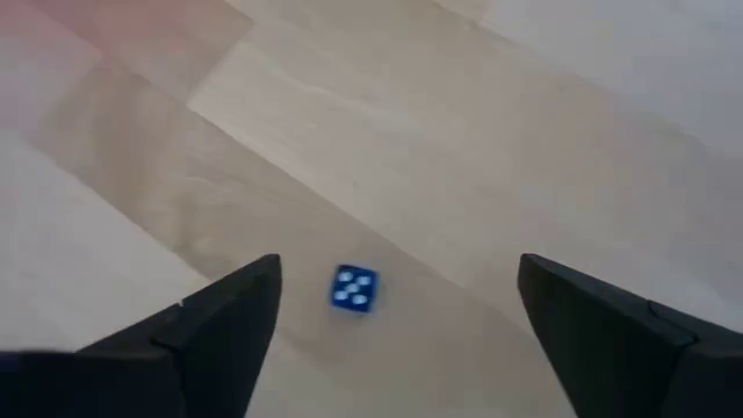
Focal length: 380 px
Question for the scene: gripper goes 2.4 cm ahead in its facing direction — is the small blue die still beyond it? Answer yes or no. No.
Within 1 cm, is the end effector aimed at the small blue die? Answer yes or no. No.
